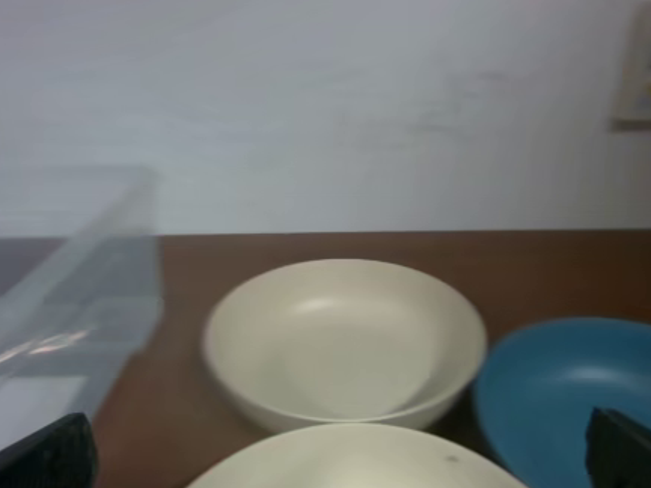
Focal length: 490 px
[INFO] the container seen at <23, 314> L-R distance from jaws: left: 15.7 cm
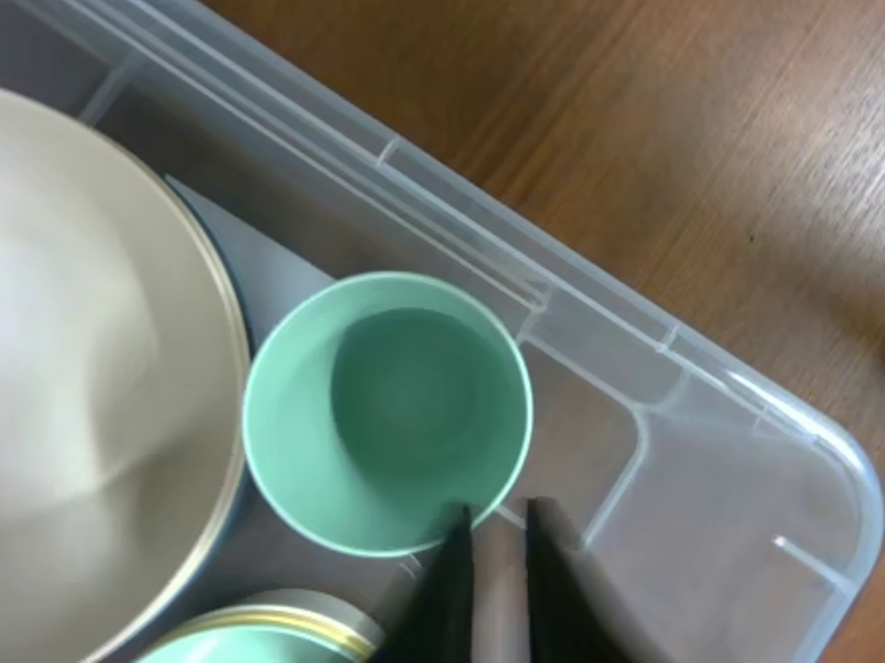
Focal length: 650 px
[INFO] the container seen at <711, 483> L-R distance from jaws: right: 9.3 cm
